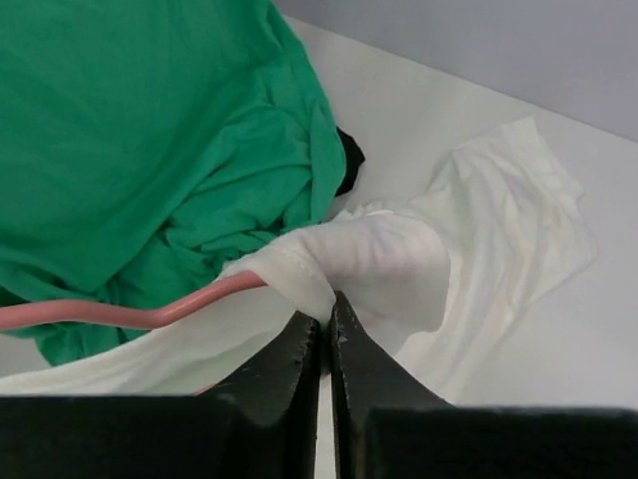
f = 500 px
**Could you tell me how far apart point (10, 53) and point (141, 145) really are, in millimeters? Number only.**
148

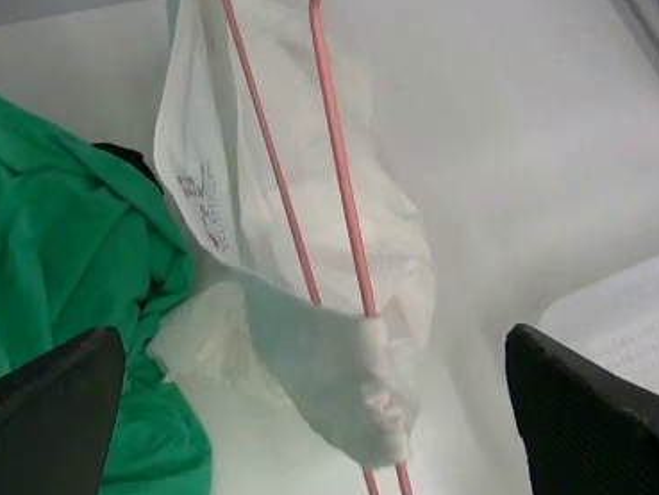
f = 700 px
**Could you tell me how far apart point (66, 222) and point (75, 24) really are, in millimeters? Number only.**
241

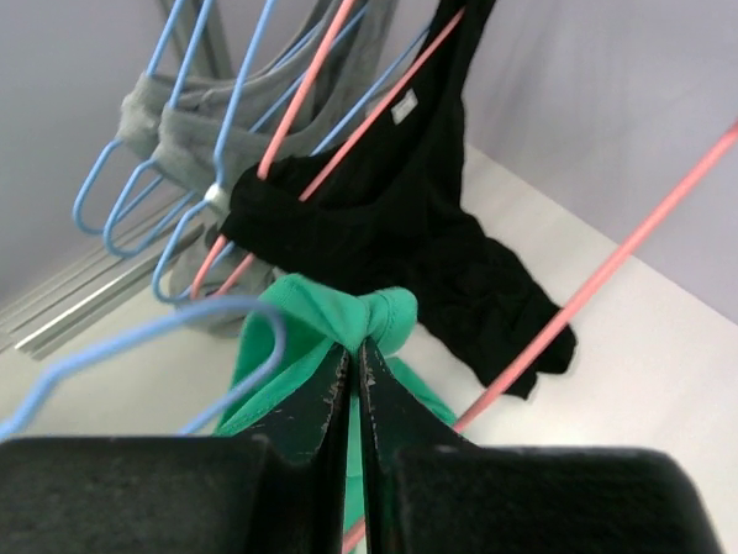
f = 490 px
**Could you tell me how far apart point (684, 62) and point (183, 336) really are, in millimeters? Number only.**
583

